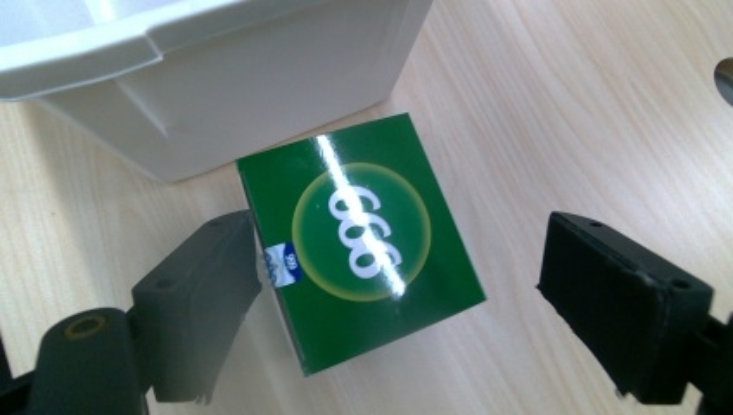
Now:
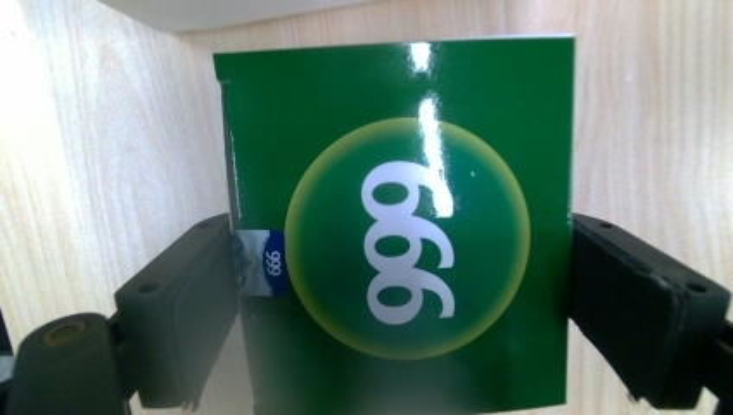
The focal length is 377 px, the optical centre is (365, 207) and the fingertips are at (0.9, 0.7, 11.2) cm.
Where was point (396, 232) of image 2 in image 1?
[355, 224]
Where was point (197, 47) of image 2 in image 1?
[192, 188]
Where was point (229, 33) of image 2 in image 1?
[213, 173]
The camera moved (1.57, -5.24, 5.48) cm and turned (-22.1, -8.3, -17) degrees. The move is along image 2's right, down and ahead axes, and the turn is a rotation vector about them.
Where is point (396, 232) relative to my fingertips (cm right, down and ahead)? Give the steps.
Same point in image 1: (355, 224)
Lens distortion: small
Without the rotation = (355, 224) rotated by (22.1, 8.3, 17) degrees = (429, 80)
Parallax in y = 80 − 232 = -152 px
Pixels from centre = 80 − 207 = -127 px
Depth = (focal length × move down − pixels from centre × move ahead) ÷ parallax = (377 × (-5.24) − (-127) × 5.48) ÷ (-152) = (-1975.48 − (-695.96)) ÷ (-152) = -1279.52 ÷ (-152) = 8.4 cm
Right of the camera = (x − centre x) × depth ÷ focal length = (396 − 365) × 8.4 ÷ 377 = 0.7 cm
Down from the camera = (y − centre y) × depth ÷ focal length = (232 − 207) × 8.4 ÷ 377 = 0.6 cm
From the fingertips = (right, down, depth) − fingertips = (0.7, 0.6, 8.4) − (0.9, 0.7, 11.2) = (-0.2, -0.1, -2.8) cm
Between the fingers? maybe
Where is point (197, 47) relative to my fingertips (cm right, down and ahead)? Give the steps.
Same point in image 1: (192, 188)
Lens distortion: small
Without the rotation = (192, 188) rotated by (22.1, 8.3, 17) degrees = (274, -9)
Parallax in x = 274 − 197 = 77 px
Pixels from centre = 274 − 365 = -91 px
Depth = (focal length × move right − pixels from centre × move ahead) ÷ parallax = (377 × 1.57 − (-91) × 5.48) ÷ 77 = (591.89 − (-498.68)) ÷ 77 = 1090.57 ÷ 77 = 14.2 cm
Right of the camera = (x − centre x) × depth ÷ focal length = (197 − 365) × 14.2 ÷ 377 = -6.3 cm
Down from the camera = (y − centre y) × depth ÷ focal length = (47 − 207) × 14.2 ÷ 377 = -6.0 cm
From the fingertips = (right, down, depth) − fingertips = (-6.3, -6.0, 14.2) − (0.9, 0.7, 11.2) = (-7.2, -6.7, 3.0) cm
Between the fingers? no
